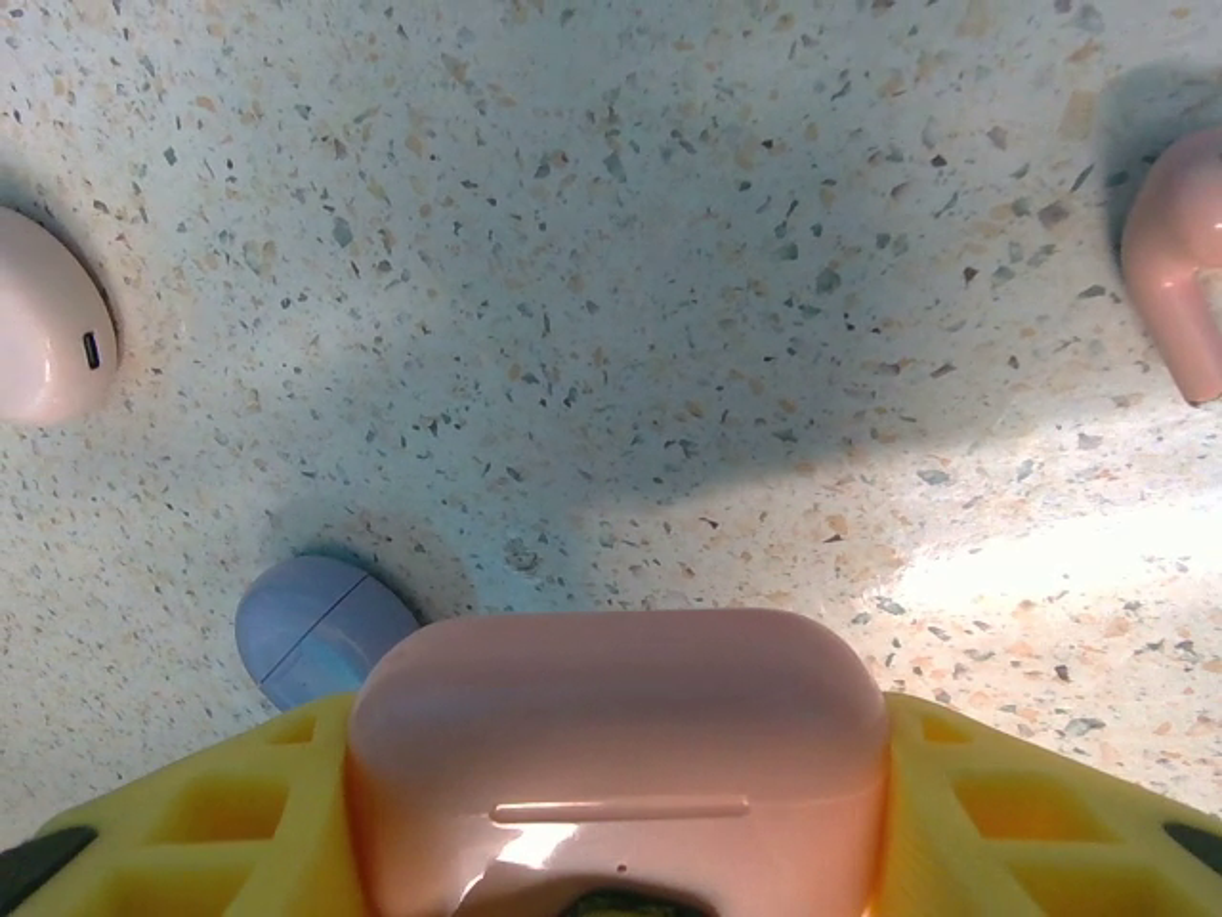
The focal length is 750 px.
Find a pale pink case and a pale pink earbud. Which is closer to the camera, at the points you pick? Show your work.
Pale pink case: pixel (42, 316), depth: about 15.1 cm
Pale pink earbud: pixel (1175, 258), depth: about 8.5 cm
Compare the depths: 8.5 < 15.1
Answer: pale pink earbud
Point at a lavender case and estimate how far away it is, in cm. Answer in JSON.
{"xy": [316, 627], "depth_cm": 16.1}
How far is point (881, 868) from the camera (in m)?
0.057
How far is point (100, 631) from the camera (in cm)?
24.0
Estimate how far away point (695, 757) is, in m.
0.065
